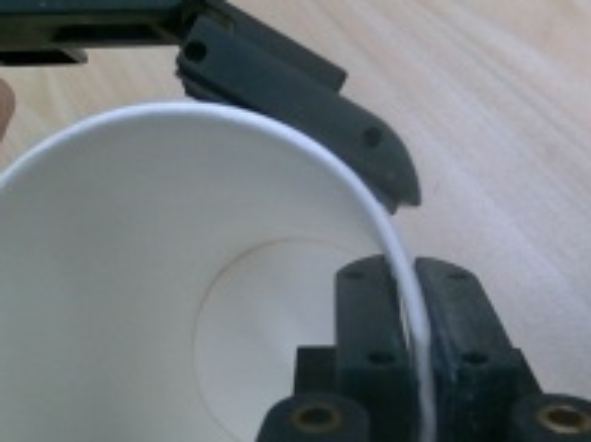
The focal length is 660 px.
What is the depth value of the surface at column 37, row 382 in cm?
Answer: 9.2
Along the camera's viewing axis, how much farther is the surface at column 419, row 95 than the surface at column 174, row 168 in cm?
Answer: 15.2
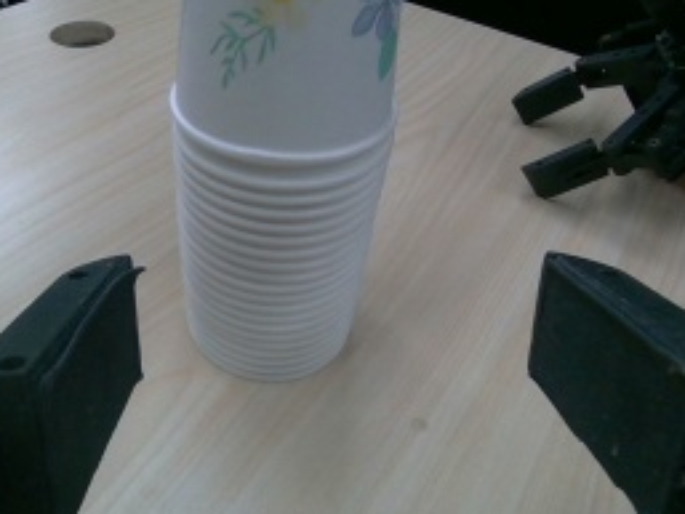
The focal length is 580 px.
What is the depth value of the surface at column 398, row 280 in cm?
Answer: 28.1
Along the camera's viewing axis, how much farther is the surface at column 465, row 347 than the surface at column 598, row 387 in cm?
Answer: 17.2
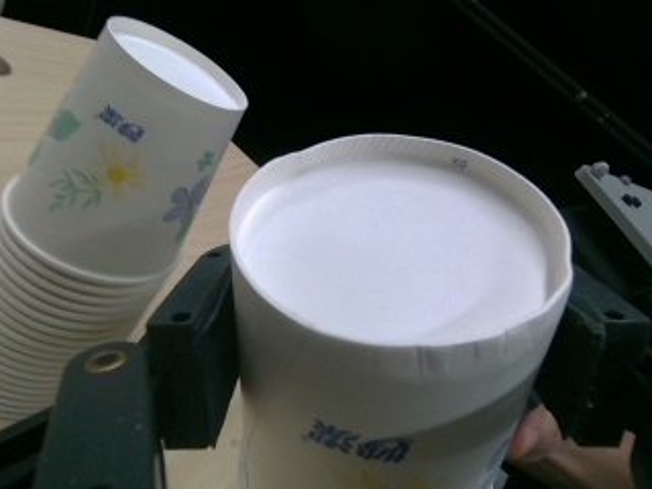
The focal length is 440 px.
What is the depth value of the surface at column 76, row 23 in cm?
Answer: 130.6
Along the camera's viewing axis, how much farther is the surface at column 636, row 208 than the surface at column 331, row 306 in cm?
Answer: 9.0
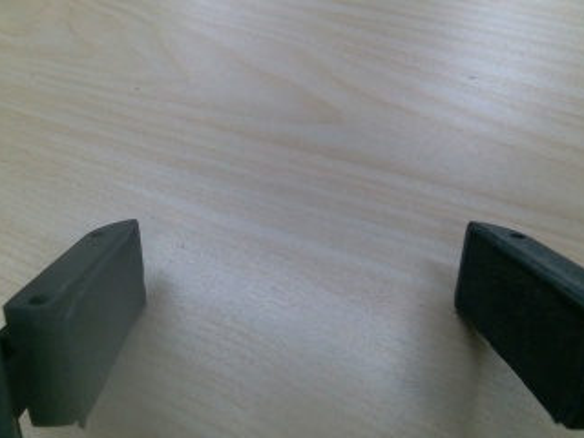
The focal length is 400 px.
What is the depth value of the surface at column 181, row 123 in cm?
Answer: 13.0
